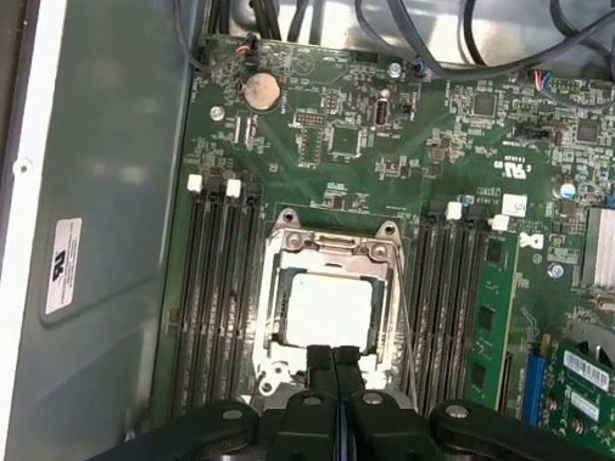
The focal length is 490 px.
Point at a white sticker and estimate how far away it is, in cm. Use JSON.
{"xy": [66, 266], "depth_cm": 15.9}
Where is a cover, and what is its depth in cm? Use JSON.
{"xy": [331, 243], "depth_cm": 25.8}
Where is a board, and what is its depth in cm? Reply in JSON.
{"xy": [442, 144], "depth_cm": 26.5}
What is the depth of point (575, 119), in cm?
26.5
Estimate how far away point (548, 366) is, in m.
0.24
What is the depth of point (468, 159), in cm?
26.5
